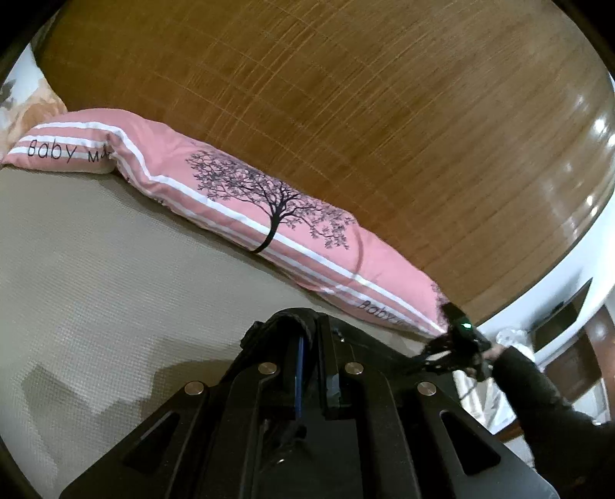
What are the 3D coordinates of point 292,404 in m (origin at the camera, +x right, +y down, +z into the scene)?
(-0.005, 0.042, 0.060)

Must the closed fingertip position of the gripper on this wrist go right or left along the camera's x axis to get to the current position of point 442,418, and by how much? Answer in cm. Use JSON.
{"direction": "right", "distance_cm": 4.0}

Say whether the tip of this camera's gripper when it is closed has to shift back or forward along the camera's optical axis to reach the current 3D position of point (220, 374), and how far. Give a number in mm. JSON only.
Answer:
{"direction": "forward", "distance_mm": 81}

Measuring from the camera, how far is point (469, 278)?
644 mm

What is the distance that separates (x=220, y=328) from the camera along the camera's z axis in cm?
24.4

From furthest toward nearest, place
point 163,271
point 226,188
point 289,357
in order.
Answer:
point 226,188 > point 163,271 > point 289,357

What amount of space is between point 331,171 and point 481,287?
2.197ft

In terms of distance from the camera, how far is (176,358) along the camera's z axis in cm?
19.1

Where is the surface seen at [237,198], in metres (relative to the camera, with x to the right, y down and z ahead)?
(-0.089, -0.078, 0.284)

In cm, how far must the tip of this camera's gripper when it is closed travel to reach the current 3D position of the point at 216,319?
16.0

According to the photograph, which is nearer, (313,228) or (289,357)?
(289,357)

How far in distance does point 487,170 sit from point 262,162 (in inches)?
19.67

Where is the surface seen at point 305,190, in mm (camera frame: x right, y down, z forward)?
(-7, -142, 472)

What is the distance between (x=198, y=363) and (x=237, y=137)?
0.384m

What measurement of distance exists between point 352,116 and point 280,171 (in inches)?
6.86

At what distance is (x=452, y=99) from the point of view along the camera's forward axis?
312 mm

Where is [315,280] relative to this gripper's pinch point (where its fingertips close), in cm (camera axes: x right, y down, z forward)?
(1.0, -0.3, 22.7)

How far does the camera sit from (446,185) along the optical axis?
0.443 metres

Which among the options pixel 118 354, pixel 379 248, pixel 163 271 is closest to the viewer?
pixel 118 354

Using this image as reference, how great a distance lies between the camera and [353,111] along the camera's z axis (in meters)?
0.357

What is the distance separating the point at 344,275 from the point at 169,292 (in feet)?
0.802

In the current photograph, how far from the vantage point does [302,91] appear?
33.4 cm

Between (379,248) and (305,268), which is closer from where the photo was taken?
(305,268)

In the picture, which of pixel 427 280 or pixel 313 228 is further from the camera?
pixel 427 280

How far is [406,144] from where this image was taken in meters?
0.392

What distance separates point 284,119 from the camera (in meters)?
0.370

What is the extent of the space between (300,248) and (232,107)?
0.952 feet
